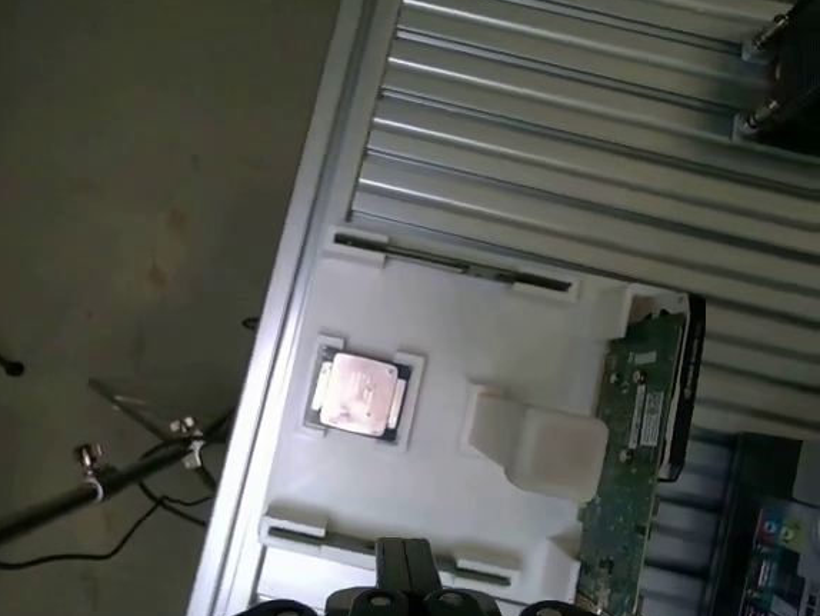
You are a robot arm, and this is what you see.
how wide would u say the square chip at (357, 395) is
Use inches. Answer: about 2.0 in
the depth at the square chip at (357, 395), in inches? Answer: about 12.4 in
